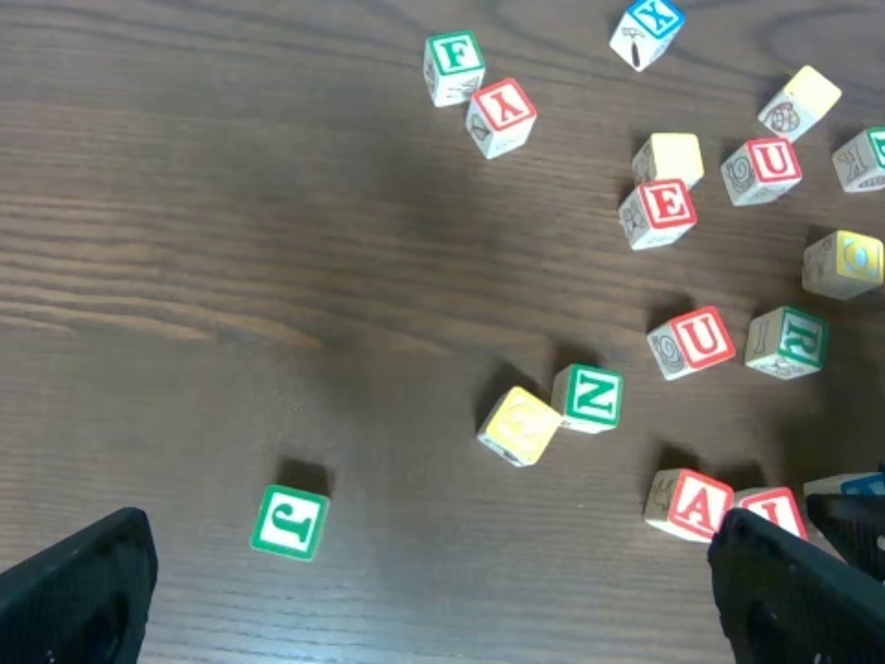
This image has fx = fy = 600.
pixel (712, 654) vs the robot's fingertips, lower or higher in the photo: Lower
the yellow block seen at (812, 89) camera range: 15.1 inches
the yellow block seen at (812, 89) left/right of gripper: Right
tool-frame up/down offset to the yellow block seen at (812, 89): 1.8 inches up
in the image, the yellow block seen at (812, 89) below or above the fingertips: Above
